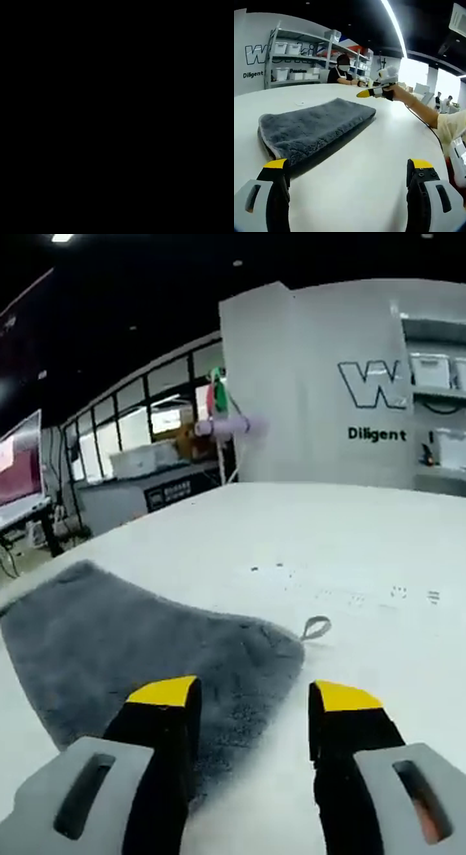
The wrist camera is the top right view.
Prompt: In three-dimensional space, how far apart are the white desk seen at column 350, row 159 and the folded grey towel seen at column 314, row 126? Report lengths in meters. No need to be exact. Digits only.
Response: 0.10

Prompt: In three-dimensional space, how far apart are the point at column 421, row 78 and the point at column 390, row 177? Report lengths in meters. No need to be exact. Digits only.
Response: 6.21

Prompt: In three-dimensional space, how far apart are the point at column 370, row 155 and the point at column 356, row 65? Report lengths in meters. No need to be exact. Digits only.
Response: 3.89

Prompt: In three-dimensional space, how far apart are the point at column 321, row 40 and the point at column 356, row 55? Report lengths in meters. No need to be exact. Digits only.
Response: 1.87

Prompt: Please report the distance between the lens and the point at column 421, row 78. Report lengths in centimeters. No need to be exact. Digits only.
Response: 441

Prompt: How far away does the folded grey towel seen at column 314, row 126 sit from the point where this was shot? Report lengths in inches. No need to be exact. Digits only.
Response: 8

